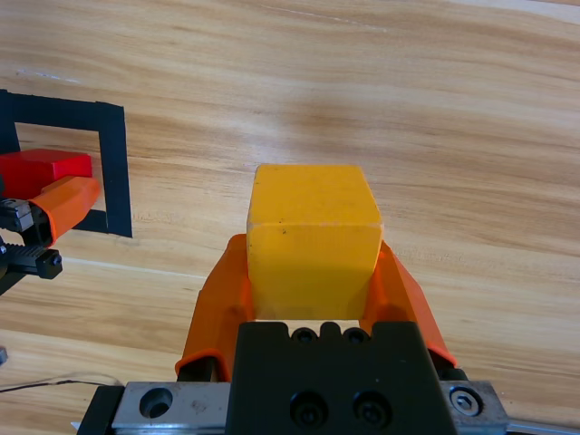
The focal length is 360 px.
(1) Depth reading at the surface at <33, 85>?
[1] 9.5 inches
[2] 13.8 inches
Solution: [1]
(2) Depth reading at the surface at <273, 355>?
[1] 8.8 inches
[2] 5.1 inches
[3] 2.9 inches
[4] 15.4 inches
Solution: [3]
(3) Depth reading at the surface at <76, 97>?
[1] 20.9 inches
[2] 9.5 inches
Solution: [2]
